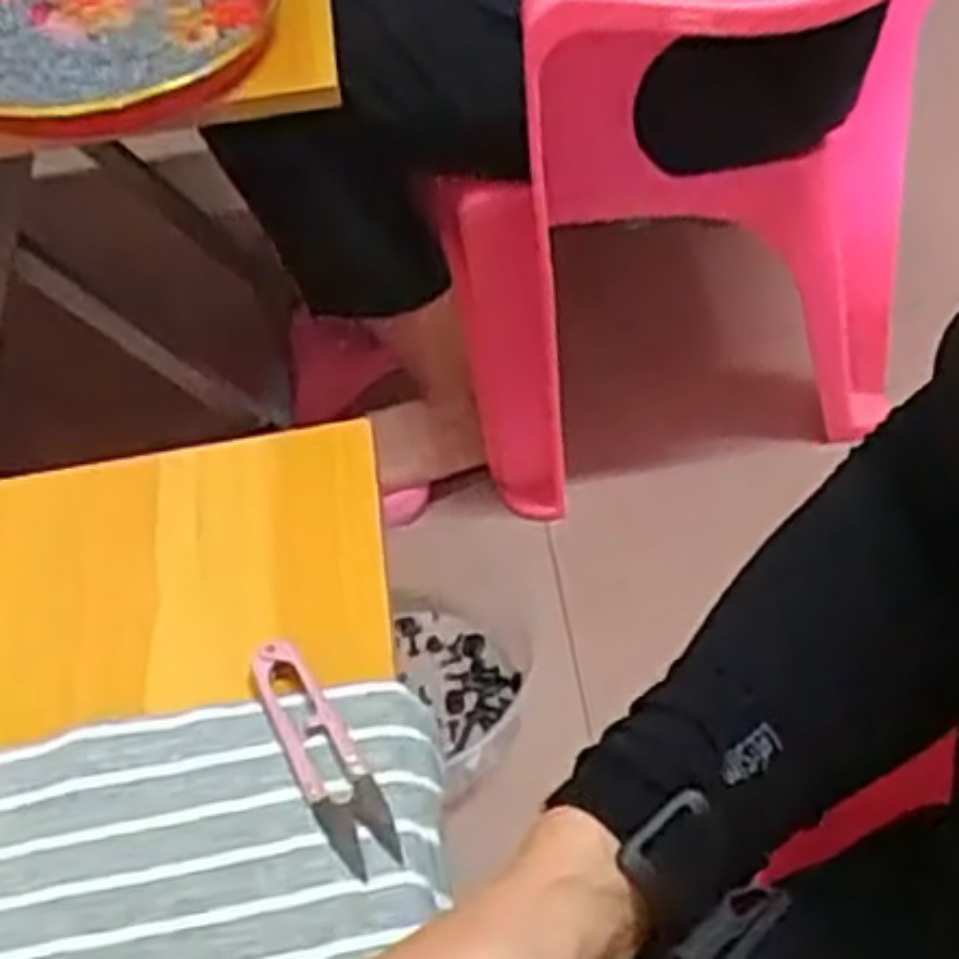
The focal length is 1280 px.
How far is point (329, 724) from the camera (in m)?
0.453
